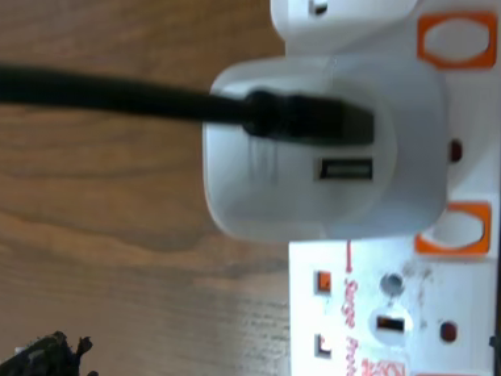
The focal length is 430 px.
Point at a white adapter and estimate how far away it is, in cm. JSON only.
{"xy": [293, 192], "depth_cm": 10.8}
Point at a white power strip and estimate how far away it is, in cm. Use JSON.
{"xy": [392, 296], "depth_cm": 13.3}
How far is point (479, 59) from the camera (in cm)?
11.9
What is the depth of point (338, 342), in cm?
14.2
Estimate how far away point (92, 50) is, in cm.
21.2
